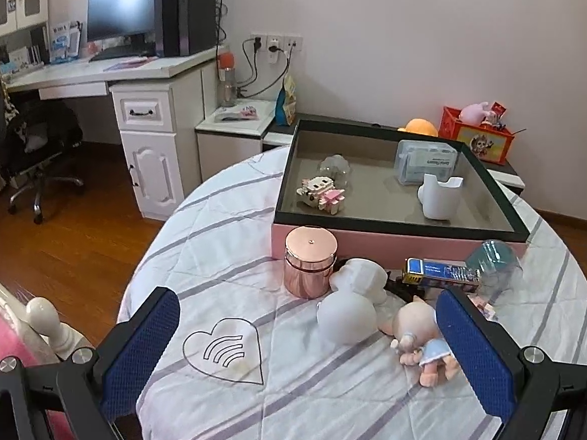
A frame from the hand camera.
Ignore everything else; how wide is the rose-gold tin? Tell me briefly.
About 4.1 cm across.

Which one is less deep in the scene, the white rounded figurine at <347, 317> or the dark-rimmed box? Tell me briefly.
The white rounded figurine.

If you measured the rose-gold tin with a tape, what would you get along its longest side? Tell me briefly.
close to 6.4 cm

